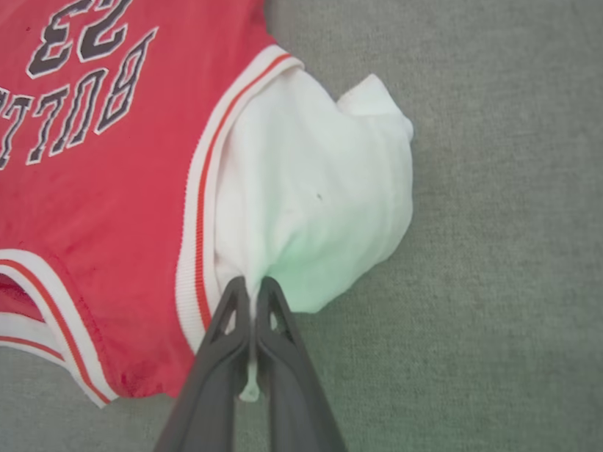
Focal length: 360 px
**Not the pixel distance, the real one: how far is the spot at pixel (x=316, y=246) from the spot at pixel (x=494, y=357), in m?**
Estimated: 0.081 metres.

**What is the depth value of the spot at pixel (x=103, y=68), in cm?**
Roughly 19.6 centimetres.

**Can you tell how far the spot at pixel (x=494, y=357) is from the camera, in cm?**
14.2 centimetres.

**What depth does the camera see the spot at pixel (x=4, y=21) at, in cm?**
Approximately 24.7 centimetres.

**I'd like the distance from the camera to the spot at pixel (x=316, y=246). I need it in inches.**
Roughly 4.6 inches.

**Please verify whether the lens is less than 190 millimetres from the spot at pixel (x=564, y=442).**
Yes.

